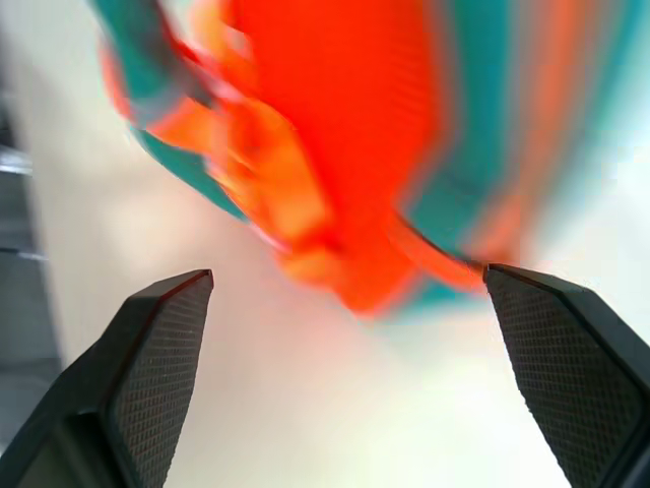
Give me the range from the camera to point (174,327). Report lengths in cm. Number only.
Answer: 7.7
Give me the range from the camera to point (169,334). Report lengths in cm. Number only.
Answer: 7.4
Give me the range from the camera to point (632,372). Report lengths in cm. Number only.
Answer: 5.9
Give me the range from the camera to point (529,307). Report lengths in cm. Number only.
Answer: 8.4
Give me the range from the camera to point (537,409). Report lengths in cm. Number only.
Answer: 8.1
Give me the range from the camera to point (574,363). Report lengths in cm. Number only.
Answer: 6.9
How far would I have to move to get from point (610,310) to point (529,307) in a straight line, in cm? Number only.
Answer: 1.4
